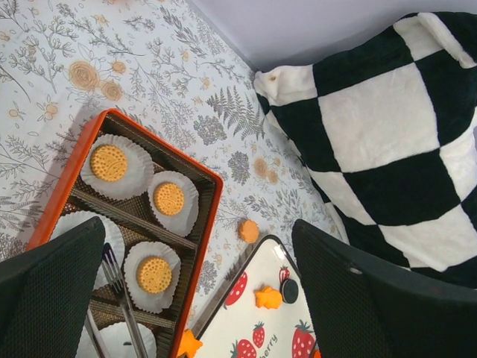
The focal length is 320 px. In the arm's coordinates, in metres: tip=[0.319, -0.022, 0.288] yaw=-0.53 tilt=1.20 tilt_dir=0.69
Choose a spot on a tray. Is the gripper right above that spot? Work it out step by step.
Tray: at (73, 197)
Spot straight below the gripper: (39, 235)
Error right in the picture ≈ 0.022 m
Error up in the picture ≈ 0.040 m
Picture right, in the arm's axes = (cos(yaw), sin(yaw)) = (cos(-0.53), sin(-0.53)) = (0.863, -0.506)
Picture up, in the arm's axes = (-sin(yaw), cos(yaw)) = (0.506, 0.863)
Move = error right * picture right + error up * picture up = 0.022 * (0.863, -0.506) + 0.040 * (0.506, 0.863) = (0.039, 0.023) m
New position = tip + move = (0.319, -0.022) + (0.039, 0.023) = (0.358, 0.001) m
Length of the move = sqrt(0.039^2 + 0.023^2) = 0.045 m
Lined up (within 0.02 m)? 0.045 >= 0.02, so no
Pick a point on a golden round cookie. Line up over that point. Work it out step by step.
Golden round cookie: at (108, 160)
Spot straight below the gripper: (39, 235)
Error right in the picture ≈ 0.068 m
Error up in the picture ≈ 0.094 m
Picture right, in the arm's axes = (cos(yaw), sin(yaw)) = (cos(-0.53), sin(-0.53)) = (0.863, -0.506)
Picture up, in the arm's axes = (-sin(yaw), cos(yaw)) = (0.506, 0.863)
Move = error right * picture right + error up * picture up = 0.068 * (0.863, -0.506) + 0.094 * (0.506, 0.863) = (0.106, 0.047) m
New position = tip + move = (0.319, -0.022) + (0.106, 0.047) = (0.425, 0.025) m
Length of the move = sqrt(0.106^2 + 0.047^2) = 0.116 m
Lined up already (within 0.02 m)? 0.116 >= 0.02, so no
